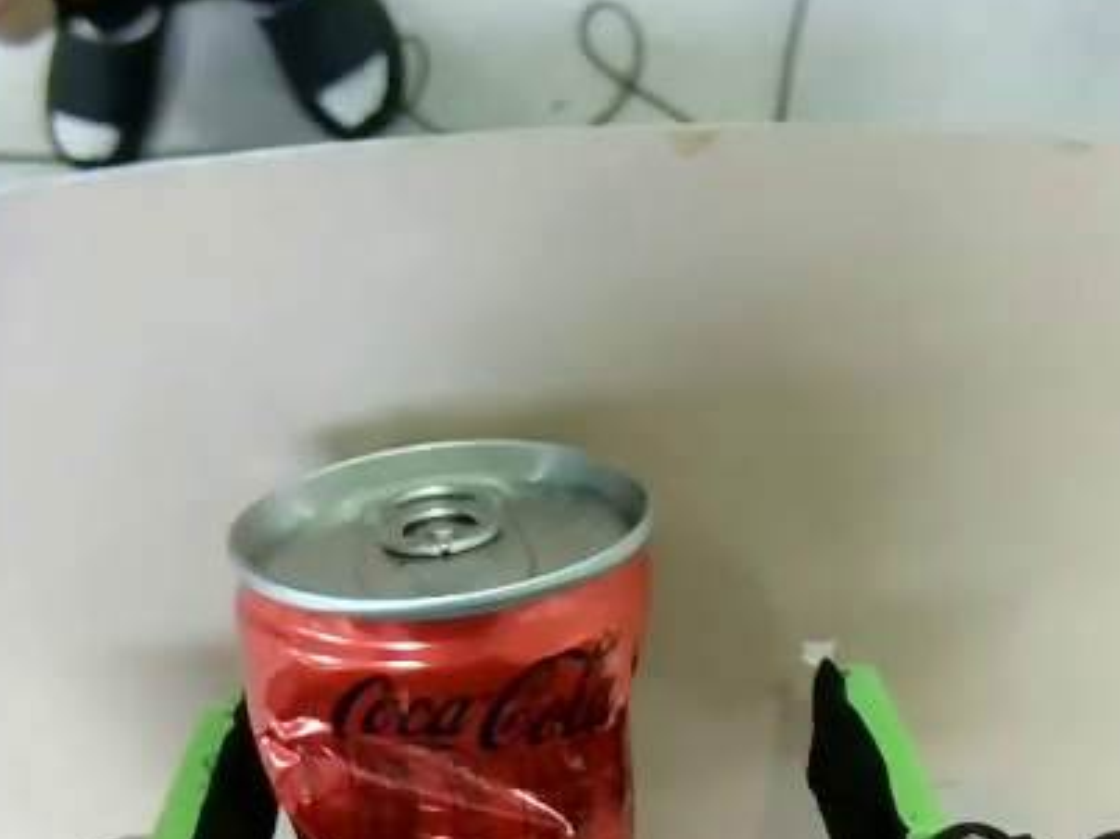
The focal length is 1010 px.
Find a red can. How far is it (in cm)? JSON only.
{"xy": [446, 595], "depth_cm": 10.3}
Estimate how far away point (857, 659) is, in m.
0.150
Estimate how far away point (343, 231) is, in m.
0.134
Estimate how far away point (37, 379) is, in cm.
14.1
